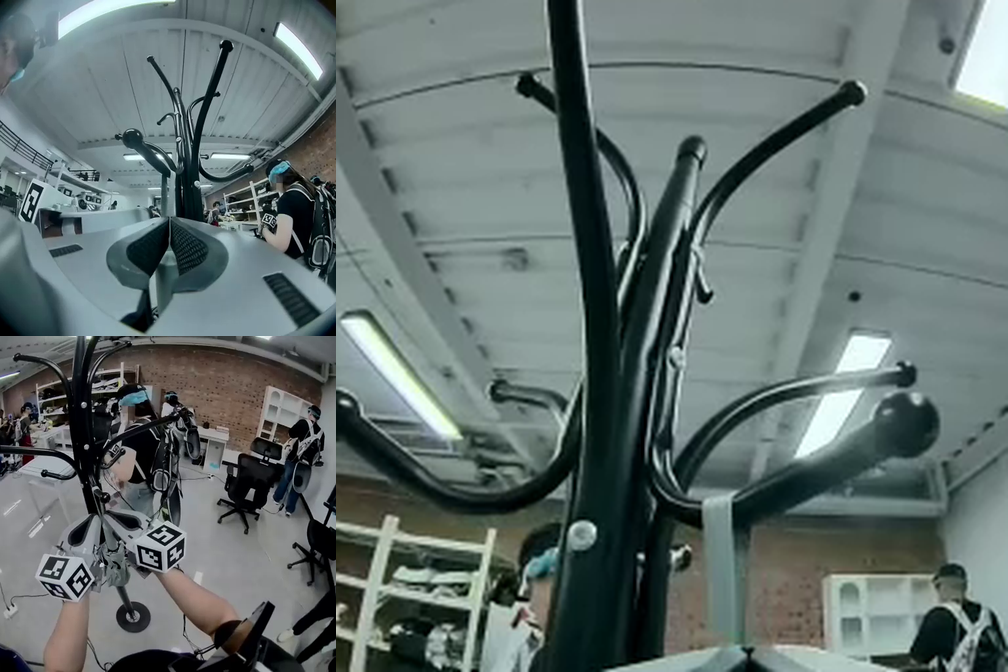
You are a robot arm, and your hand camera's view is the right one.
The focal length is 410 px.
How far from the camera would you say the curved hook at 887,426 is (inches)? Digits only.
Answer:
4.4
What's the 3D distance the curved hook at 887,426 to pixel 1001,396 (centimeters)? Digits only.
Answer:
313.5
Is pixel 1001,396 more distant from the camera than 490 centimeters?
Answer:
No
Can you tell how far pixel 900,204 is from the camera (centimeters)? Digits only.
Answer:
158.2
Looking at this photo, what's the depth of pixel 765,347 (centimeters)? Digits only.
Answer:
232.7
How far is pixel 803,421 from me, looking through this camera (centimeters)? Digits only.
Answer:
269.8
